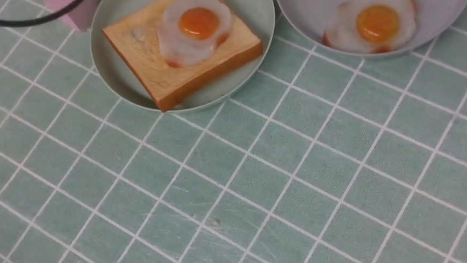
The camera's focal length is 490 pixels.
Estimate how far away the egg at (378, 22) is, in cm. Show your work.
Real span ≈ 8.1 cm
Opposite edges: (328, 22), (415, 22)
Span in pixels = 415 - 328 = 87 px
Distance from the camera = focal length * real span / span in pixels = 490 * 8.1 / 87 = 45.6 cm
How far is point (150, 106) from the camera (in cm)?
47.7
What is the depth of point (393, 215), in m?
0.419
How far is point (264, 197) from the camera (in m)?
0.442
